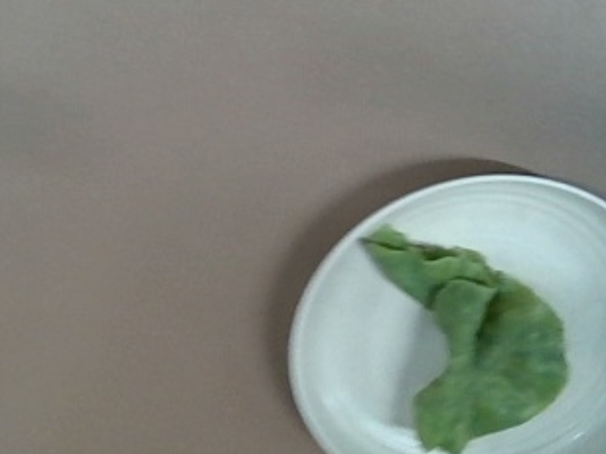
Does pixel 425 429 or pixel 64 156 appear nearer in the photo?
pixel 64 156

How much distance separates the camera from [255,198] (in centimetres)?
40.1

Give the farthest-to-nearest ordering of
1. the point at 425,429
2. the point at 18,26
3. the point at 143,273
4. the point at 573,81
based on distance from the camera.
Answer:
1. the point at 425,429
2. the point at 143,273
3. the point at 573,81
4. the point at 18,26

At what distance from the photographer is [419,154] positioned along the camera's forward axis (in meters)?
0.40

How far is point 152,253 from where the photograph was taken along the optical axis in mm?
410

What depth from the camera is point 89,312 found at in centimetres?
42.2

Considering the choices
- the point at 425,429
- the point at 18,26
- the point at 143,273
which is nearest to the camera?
the point at 18,26

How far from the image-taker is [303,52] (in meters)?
0.38

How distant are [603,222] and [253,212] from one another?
0.17 meters

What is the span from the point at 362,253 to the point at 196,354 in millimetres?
113

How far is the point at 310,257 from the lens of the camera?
41.5 cm

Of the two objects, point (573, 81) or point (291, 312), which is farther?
point (291, 312)

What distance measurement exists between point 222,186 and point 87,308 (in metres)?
0.11

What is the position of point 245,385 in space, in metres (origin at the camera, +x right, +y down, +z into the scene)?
(-0.034, 0.092, 0.443)

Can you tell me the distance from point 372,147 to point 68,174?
0.16 m

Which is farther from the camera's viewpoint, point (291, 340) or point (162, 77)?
point (291, 340)

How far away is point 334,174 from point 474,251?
0.276 feet

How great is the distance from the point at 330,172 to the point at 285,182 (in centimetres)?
2.4

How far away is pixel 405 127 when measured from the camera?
39.1 centimetres

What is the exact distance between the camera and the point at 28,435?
0.45 m

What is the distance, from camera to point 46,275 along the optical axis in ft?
1.35

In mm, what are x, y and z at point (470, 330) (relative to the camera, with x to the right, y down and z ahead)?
(86, 54, 409)

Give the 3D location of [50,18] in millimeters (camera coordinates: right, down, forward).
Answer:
(-124, -102, 362)
